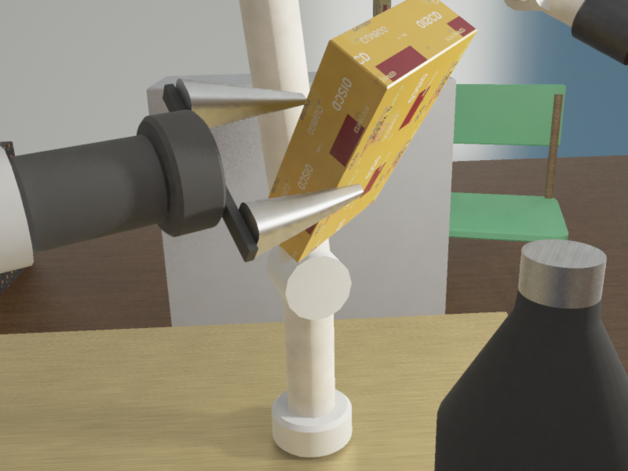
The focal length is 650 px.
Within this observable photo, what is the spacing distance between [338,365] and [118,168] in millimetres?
503

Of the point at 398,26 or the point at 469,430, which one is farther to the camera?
the point at 398,26

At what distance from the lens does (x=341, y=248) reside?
1.58 metres

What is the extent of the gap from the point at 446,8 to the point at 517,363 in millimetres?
218

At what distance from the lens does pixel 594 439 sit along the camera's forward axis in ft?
0.77

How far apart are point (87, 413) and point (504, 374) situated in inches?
21.88

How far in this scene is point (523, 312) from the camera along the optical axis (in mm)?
248

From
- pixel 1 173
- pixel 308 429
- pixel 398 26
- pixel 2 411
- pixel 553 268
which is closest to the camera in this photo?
pixel 553 268

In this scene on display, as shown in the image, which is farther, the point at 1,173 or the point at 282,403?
the point at 282,403

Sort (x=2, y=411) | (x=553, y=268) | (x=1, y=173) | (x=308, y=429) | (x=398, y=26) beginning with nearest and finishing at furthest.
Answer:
1. (x=553, y=268)
2. (x=1, y=173)
3. (x=398, y=26)
4. (x=308, y=429)
5. (x=2, y=411)

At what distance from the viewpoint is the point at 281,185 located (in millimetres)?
411

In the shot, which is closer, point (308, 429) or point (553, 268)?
point (553, 268)

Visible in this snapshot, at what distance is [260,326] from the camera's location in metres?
0.86

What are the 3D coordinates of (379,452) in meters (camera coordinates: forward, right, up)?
(0.617, 0.062, -0.205)

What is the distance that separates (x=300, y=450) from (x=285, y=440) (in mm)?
17

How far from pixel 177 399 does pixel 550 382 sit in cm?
54.1

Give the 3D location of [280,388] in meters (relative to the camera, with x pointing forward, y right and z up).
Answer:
(0.723, -0.037, -0.170)

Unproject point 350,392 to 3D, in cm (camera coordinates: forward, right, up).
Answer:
(71.4, 4.0, -17.2)

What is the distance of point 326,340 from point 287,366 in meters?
0.05

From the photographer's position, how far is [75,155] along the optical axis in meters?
0.31

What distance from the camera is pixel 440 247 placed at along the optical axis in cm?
158.9

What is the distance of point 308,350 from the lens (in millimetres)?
588

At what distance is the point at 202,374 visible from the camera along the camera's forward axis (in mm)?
756
